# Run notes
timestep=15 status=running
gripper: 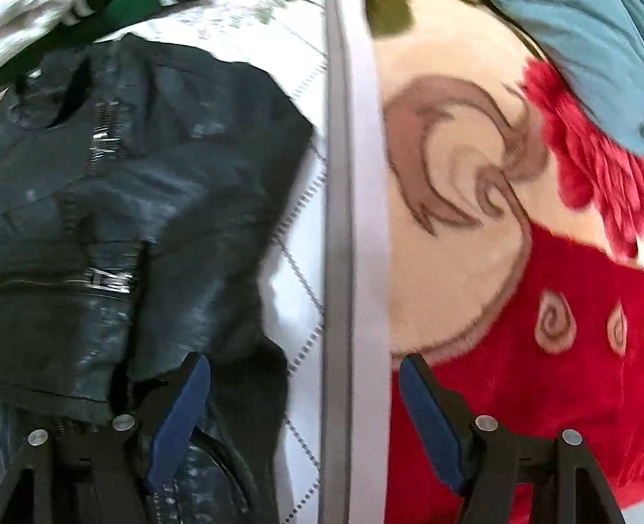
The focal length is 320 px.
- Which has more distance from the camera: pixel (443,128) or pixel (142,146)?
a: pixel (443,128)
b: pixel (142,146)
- a
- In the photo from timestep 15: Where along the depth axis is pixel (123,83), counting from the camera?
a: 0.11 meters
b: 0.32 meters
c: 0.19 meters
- c
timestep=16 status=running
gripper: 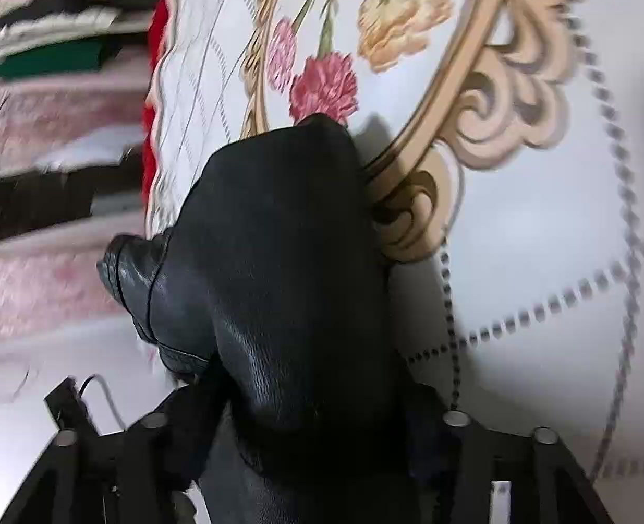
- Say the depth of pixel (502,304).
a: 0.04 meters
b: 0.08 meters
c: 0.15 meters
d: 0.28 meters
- b
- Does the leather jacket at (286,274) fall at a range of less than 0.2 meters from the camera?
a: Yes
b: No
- a
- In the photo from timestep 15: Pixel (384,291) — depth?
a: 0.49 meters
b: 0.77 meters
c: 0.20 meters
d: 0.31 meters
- c
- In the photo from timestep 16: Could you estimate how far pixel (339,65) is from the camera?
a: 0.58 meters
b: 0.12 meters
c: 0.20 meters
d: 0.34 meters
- b
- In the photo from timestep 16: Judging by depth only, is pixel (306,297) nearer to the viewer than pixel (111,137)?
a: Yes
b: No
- a
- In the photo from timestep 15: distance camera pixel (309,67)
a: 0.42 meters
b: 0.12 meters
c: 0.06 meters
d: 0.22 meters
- d
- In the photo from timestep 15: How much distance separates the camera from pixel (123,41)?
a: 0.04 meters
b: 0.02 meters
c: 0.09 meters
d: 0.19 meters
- d
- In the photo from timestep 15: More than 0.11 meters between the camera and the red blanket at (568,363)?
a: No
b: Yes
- b
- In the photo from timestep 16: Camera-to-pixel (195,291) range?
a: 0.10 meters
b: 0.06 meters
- a
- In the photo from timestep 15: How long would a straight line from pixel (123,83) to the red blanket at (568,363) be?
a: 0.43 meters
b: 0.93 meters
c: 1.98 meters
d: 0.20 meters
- a
